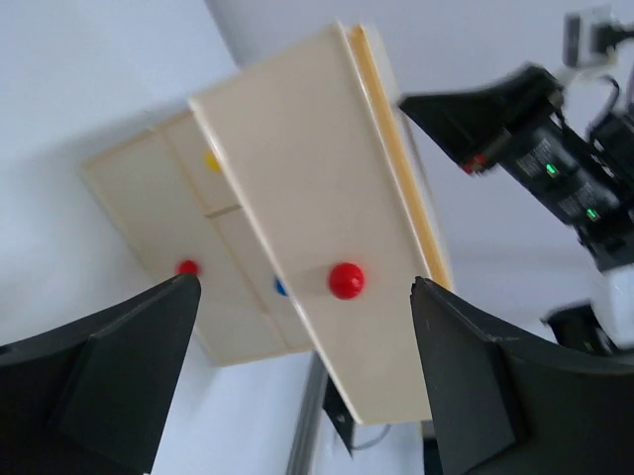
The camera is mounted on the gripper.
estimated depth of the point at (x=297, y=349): 364 mm.
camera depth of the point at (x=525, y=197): 742 mm.
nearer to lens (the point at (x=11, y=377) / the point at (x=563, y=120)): The point at (x=11, y=377).
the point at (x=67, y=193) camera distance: 285 mm.
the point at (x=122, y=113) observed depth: 359 mm.
